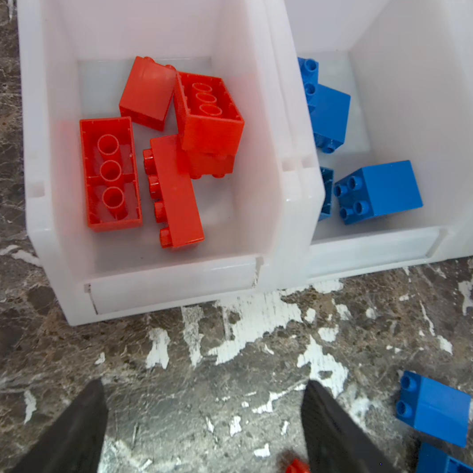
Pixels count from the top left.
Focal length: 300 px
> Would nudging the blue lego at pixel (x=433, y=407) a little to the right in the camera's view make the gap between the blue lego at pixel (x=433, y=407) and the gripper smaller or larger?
larger
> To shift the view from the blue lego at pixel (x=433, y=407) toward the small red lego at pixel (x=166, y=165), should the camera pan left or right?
left
